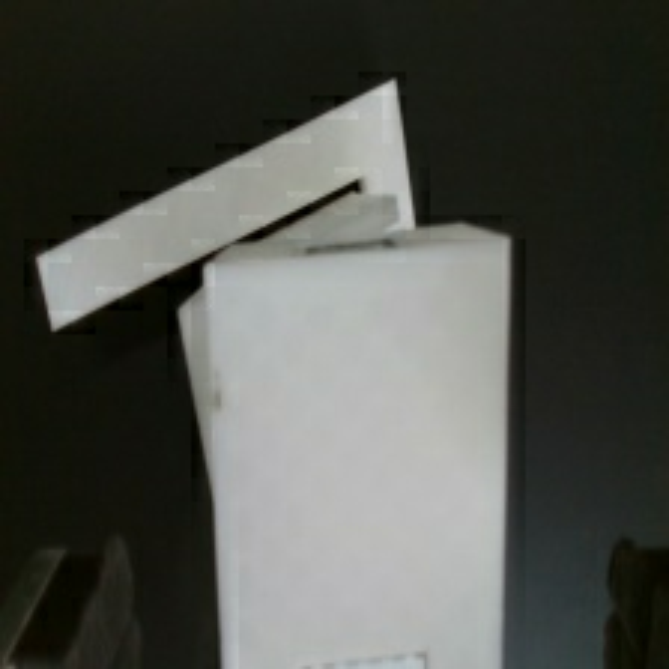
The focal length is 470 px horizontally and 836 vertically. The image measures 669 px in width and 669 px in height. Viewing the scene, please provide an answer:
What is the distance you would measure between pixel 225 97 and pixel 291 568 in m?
0.18

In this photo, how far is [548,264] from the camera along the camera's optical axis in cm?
25.9

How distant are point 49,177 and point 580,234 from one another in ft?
0.92

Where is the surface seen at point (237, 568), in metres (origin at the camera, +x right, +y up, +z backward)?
(-0.019, -0.025, -0.089)

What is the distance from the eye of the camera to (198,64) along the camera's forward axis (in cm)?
23.8

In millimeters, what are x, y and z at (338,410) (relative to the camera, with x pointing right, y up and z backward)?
(0, -8, -86)

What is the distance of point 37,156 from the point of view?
23.8 centimetres

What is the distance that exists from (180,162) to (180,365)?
0.197 feet

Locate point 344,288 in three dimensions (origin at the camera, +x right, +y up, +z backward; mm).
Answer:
(1, 4, -83)

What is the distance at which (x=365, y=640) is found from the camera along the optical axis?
3.58 inches

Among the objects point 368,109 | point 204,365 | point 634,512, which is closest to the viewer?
point 204,365

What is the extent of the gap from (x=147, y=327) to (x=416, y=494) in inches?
7.83

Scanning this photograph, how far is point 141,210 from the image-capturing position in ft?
0.70

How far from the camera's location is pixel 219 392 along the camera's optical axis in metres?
0.09

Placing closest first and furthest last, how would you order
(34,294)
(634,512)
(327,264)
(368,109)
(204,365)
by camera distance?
(327,264) < (204,365) < (368,109) < (34,294) < (634,512)

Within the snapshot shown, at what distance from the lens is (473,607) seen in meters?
0.09

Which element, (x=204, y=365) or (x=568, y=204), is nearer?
(x=204, y=365)

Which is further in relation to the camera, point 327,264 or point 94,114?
point 94,114

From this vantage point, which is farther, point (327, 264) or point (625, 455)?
point (625, 455)

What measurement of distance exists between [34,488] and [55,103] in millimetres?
115

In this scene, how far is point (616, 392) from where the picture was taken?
26.8cm

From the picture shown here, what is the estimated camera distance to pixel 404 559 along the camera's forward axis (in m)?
0.09

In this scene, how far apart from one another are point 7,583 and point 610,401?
33.9 centimetres
